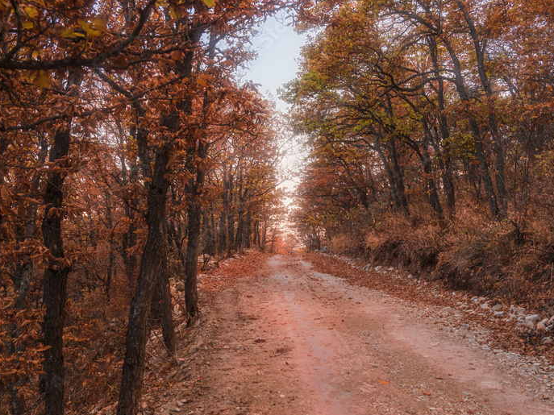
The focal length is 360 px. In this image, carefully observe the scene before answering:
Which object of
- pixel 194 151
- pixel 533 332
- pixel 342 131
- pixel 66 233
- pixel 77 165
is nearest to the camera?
pixel 77 165

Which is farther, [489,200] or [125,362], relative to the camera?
[489,200]

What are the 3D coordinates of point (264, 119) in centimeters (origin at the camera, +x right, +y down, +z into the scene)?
(-14, -116, 485)

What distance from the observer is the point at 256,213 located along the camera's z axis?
3098cm

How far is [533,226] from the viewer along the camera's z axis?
7.24 metres

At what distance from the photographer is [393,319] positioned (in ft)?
24.1

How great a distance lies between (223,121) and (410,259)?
881 cm

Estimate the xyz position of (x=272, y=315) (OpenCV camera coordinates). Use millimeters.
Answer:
(-87, 2630, 8795)

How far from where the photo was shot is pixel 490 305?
270 inches

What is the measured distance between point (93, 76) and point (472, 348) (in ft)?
22.1

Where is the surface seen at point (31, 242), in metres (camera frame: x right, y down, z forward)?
(-2.79, 0.40, 4.36)

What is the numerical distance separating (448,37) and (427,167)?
4.44 metres

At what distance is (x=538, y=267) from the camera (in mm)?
6551

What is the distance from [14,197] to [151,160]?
3.13 m

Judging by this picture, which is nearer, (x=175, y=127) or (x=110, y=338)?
(x=175, y=127)

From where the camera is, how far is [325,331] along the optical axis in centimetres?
710

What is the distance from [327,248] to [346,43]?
68.0ft

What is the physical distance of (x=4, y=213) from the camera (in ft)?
8.98

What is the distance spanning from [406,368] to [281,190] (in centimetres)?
2492

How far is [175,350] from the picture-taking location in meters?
7.43

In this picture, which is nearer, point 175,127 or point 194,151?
point 175,127

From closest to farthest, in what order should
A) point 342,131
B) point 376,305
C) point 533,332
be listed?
point 533,332 < point 376,305 < point 342,131

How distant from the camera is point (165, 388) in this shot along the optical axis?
602 cm
